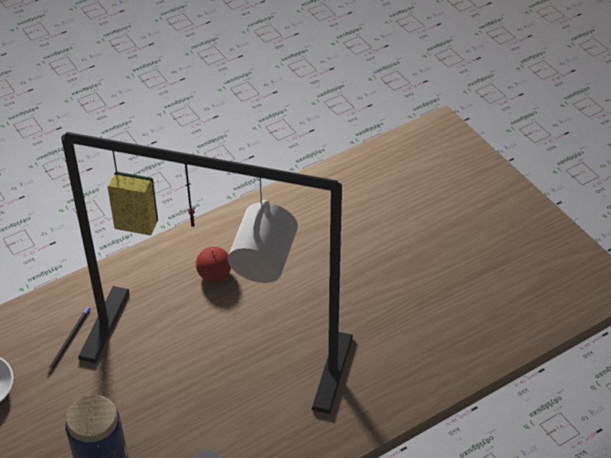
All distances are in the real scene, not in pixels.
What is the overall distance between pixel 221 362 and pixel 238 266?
0.28 metres

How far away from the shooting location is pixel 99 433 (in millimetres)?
1719

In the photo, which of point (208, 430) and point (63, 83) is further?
point (63, 83)

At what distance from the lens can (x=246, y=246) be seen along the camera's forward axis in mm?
1726

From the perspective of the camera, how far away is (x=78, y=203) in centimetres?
181.0

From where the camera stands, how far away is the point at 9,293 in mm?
3017

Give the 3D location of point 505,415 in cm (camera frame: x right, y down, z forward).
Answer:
(46.2, 43.0, 275.7)

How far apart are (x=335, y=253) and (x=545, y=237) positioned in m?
0.59

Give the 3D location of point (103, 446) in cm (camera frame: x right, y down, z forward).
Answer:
(-29.3, 31.6, 173.6)

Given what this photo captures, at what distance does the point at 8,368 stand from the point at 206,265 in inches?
14.68

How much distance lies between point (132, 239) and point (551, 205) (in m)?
1.29

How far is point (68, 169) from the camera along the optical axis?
176.0 centimetres

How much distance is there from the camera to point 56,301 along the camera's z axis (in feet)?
6.82

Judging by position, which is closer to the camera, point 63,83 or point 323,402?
point 323,402

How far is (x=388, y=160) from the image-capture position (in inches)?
91.13

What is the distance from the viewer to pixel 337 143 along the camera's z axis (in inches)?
133.47
